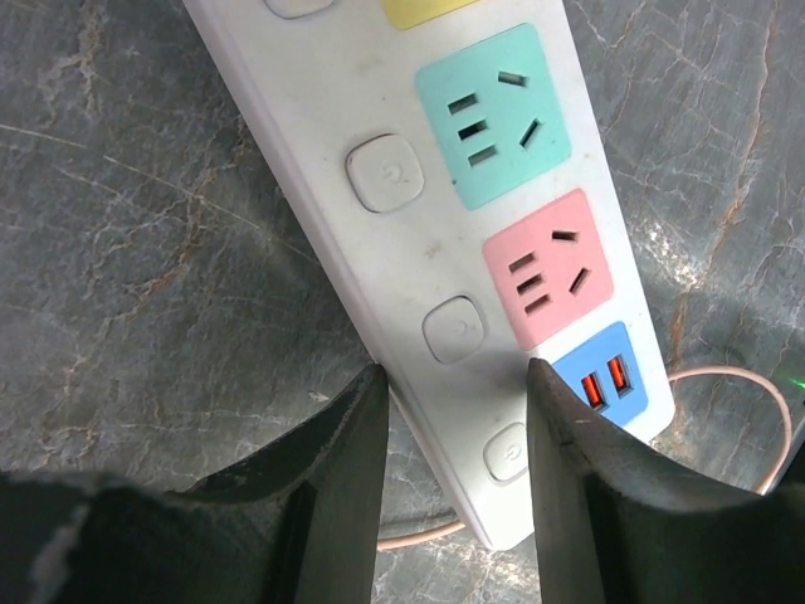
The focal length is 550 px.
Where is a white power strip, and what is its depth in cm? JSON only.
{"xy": [414, 101], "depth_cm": 11.7}
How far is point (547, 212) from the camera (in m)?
0.138
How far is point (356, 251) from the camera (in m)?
0.121
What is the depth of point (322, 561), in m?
0.070
